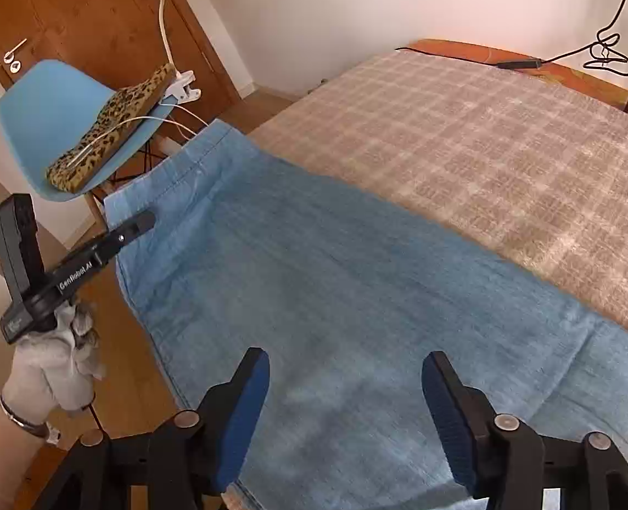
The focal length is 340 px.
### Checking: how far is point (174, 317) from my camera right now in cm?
29.9

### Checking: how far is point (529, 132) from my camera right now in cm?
27.8

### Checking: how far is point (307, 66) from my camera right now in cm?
104.7

